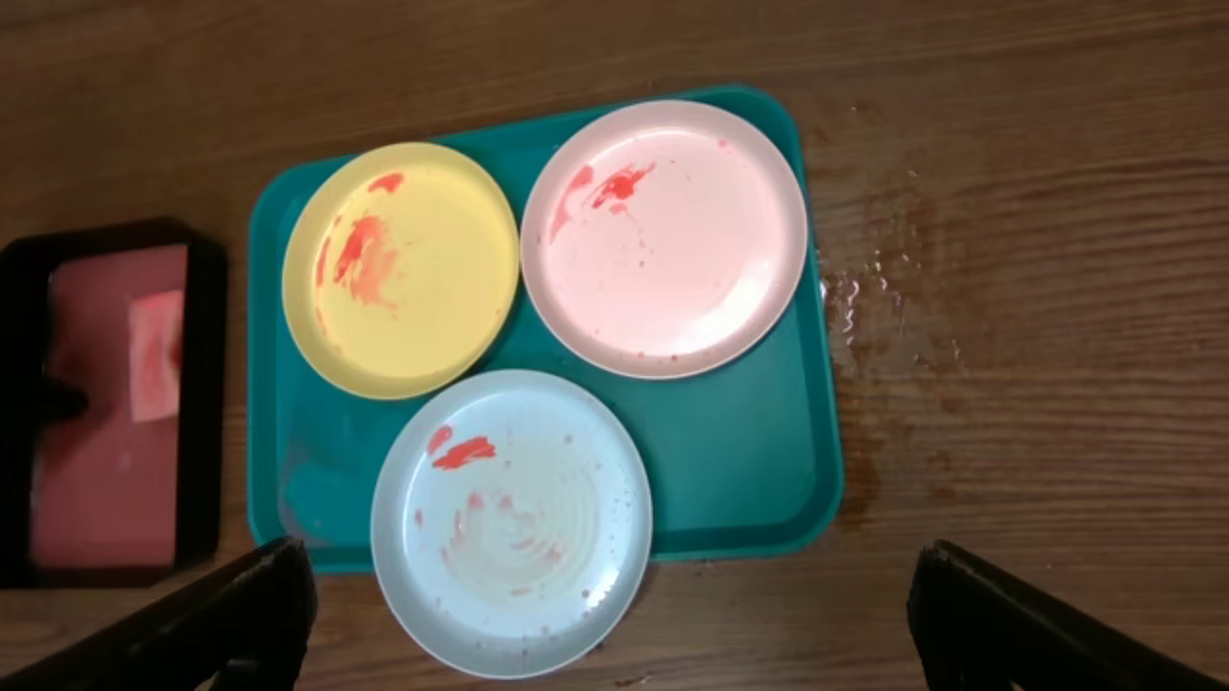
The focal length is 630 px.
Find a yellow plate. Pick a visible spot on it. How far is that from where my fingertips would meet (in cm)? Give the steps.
Where the fingertips would meet: at (607, 571), depth ~ 9.5 cm
Yellow plate: at (398, 269), depth ~ 45.7 cm
Ahead = object depth - fingertip depth = 45.7 - 9.5 = 36.2 cm
Right of the fingertips ~ -15.4 cm
Down from the fingertips ~ -8.9 cm
Straight-line distance = sqrt(ahead**2 + right**2 + down**2) = sqrt(36.2**2 + (-15.4)**2 + (-8.9)**2) = 40.3 cm
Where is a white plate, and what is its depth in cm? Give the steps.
Location: (509, 509)
Edges: (372, 511), (650, 537)
Size in the image = sqrt((650 - 372)**2 + (537 - 511)**2) = 279 px
Physical size ~ 18.5 cm
Depth = focal length * physical size / size in the image = 630 * 18.5 / 279 = 41.8 cm
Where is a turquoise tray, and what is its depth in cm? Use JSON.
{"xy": [732, 428], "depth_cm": 39.6}
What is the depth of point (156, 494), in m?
0.481
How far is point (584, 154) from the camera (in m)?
0.430
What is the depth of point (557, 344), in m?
0.428
